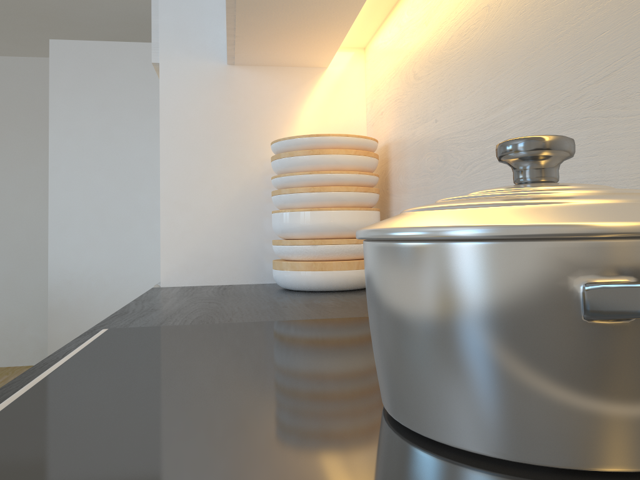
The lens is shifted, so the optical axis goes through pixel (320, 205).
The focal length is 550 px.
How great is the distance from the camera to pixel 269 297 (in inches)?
46.1

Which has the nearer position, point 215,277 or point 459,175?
point 459,175

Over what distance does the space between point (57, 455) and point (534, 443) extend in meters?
0.27

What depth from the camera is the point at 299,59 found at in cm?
148

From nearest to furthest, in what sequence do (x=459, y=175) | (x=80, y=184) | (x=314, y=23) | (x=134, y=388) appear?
1. (x=134, y=388)
2. (x=459, y=175)
3. (x=314, y=23)
4. (x=80, y=184)

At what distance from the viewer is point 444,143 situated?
1.01m

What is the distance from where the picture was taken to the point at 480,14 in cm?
86

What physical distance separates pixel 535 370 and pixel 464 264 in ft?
0.21

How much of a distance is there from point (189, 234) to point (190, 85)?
0.40 m

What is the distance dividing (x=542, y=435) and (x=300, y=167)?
101 centimetres

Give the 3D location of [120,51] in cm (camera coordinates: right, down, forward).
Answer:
(-134, -103, 371)

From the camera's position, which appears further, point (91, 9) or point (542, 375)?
point (91, 9)

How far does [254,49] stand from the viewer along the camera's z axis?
140cm

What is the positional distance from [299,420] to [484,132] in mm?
598

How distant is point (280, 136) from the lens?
1.53 meters

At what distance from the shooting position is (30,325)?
479 cm

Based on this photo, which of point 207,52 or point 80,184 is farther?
point 80,184

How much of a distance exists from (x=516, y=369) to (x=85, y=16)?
4.42 metres

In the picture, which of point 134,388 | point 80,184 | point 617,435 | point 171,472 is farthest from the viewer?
point 80,184

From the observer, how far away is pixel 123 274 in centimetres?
364

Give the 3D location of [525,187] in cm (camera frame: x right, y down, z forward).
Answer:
(13, -1, 36)

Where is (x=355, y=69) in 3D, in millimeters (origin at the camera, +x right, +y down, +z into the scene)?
(102, -386, 1575)

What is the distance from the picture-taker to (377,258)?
14.3 inches
